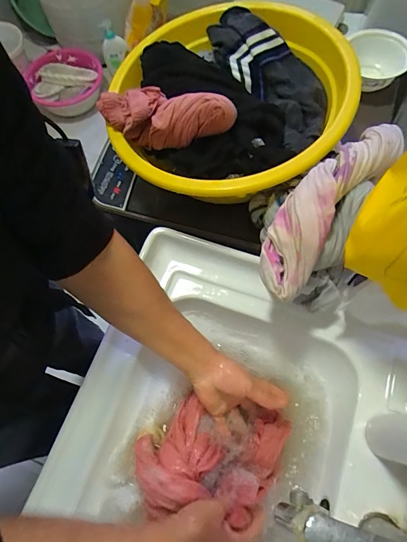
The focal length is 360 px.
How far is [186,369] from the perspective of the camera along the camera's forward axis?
1.562 feet

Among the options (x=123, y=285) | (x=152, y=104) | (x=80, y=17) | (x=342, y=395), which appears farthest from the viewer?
(x=80, y=17)

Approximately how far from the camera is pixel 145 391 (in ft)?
1.852

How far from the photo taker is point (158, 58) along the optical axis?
54.5 cm

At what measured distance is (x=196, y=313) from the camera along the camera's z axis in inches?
23.64

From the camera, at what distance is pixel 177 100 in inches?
19.10

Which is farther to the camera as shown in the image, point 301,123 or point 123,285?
point 301,123

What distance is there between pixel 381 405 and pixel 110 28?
5.832 ft

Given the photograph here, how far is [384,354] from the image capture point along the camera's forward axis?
0.530 metres

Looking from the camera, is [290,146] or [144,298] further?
[290,146]

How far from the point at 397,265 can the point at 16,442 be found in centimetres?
73.4

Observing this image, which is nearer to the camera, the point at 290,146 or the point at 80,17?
the point at 290,146

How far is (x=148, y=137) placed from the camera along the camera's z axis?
50.5cm

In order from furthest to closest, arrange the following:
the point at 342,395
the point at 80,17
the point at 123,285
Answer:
1. the point at 80,17
2. the point at 342,395
3. the point at 123,285

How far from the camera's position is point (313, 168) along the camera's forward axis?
45.0 cm

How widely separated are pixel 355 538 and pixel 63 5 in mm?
1918

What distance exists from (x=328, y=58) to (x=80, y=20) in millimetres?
1432

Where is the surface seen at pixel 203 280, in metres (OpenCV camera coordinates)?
(0.000, 0.015, 0.576)

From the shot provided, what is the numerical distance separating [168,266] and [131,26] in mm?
1557

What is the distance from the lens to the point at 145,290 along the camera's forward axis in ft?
1.425

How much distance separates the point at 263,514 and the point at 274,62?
66.2 cm

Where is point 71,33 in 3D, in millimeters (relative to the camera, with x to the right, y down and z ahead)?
(-574, -1032, 1585)

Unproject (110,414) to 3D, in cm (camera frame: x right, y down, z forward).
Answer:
(-13.8, 21.2, 53.8)
